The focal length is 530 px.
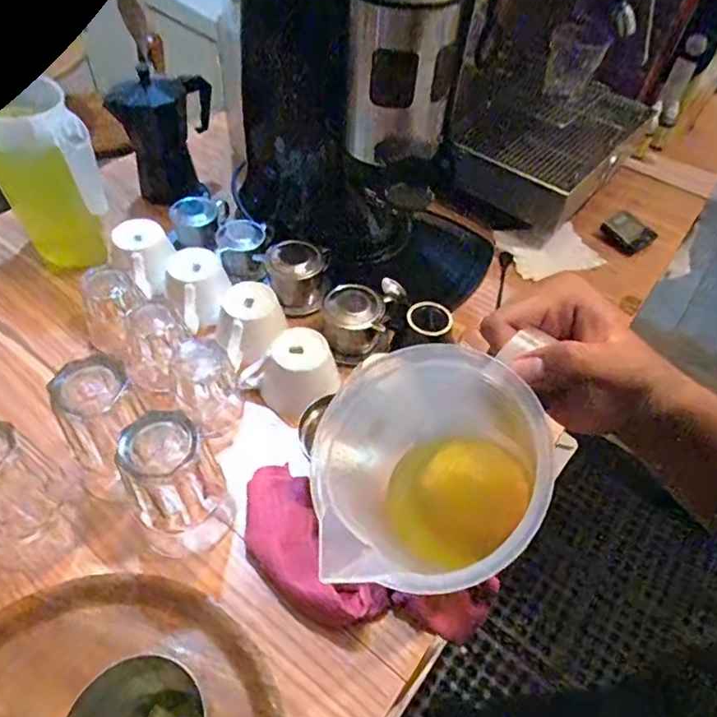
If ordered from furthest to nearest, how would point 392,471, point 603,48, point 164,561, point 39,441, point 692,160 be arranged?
point 692,160 → point 603,48 → point 39,441 → point 164,561 → point 392,471

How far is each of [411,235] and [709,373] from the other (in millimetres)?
1561

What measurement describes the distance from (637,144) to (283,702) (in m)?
1.012

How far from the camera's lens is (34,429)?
21.76 inches

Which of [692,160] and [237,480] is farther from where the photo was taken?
[692,160]

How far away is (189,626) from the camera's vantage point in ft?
1.448

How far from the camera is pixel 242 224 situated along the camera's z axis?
709 mm

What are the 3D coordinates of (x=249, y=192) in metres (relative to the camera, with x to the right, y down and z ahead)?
(-0.159, -0.242, 0.779)

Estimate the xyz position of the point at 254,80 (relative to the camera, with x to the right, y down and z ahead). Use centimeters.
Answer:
(-13.0, -34.7, 66.7)

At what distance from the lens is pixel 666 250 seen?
872 millimetres

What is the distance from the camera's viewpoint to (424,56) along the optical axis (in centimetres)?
54.6

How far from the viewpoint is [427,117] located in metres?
0.593

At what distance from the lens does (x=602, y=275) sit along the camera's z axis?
0.745 metres

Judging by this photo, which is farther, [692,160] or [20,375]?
[692,160]

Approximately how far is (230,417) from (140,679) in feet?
0.832

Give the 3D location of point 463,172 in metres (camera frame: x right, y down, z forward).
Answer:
(0.153, -0.271, 0.774)

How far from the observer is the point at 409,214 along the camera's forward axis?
2.388ft

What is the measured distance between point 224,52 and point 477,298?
0.507 m

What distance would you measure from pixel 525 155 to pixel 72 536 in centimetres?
80.2

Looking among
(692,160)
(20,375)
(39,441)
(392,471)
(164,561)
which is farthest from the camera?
(692,160)

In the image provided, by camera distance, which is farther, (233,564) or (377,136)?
(377,136)

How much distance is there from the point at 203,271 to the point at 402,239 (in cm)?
27.1

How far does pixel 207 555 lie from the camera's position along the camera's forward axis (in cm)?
48.4
